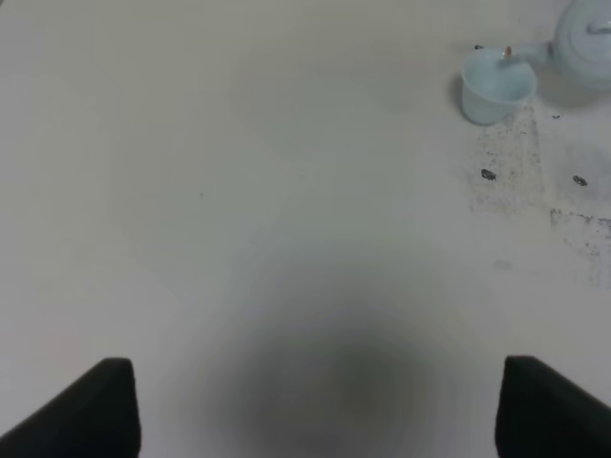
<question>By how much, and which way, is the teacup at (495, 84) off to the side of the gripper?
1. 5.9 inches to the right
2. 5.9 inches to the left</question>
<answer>1</answer>
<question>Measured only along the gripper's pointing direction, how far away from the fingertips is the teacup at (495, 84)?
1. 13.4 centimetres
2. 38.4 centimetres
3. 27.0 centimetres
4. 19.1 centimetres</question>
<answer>2</answer>
